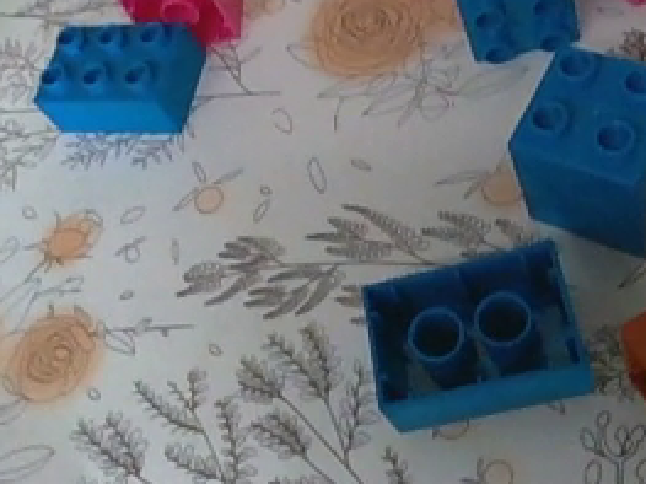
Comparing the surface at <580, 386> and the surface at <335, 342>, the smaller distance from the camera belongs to the surface at <580, 386>.
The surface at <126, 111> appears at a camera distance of thirty centimetres.
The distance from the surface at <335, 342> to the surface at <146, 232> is seven centimetres.
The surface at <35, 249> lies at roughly thirty-one centimetres from the camera.
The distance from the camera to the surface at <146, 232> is thirty centimetres.
